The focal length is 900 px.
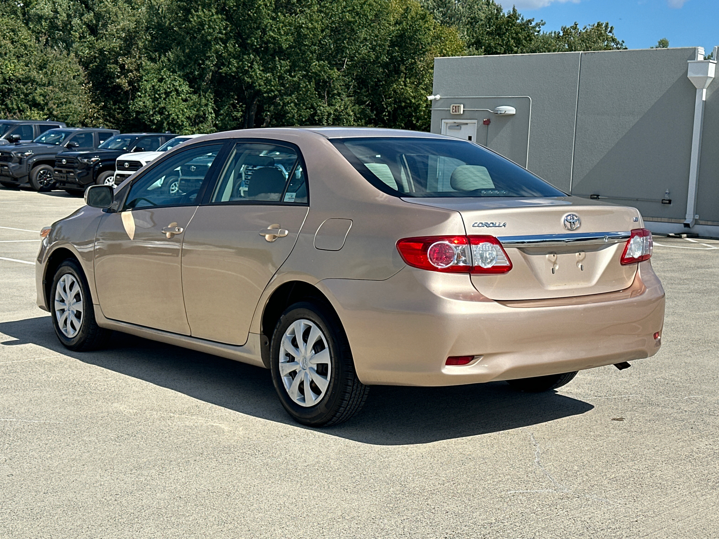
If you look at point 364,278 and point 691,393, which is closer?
point 364,278

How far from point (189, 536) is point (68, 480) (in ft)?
3.01

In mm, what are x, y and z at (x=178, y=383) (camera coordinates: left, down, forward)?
(1207, 761, 5984)

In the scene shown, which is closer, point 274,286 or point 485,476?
point 485,476

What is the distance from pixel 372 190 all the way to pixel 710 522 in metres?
2.33

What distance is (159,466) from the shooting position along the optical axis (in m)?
4.33

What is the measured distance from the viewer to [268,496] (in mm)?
3961

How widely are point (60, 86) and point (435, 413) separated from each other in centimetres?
5023

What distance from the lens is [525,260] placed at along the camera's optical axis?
461cm

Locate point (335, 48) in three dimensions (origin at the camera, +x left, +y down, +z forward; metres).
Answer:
(1.34, -12.30, 49.94)

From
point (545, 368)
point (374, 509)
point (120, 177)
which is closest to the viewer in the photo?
point (374, 509)

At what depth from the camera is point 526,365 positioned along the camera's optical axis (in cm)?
457

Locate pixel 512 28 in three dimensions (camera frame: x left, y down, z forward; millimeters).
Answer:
(-11373, -17953, 66812)

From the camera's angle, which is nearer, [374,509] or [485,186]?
[374,509]

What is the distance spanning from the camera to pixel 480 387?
19.9 ft

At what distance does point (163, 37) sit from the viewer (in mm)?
48500

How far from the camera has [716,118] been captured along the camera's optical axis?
67.2ft

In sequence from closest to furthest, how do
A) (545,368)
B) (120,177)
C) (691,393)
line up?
(545,368) < (691,393) < (120,177)

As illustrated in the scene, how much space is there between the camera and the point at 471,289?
4496mm

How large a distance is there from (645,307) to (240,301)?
7.68 feet

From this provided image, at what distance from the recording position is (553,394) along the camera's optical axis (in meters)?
5.91

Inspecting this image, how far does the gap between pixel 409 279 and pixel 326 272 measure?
550mm

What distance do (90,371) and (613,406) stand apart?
352cm
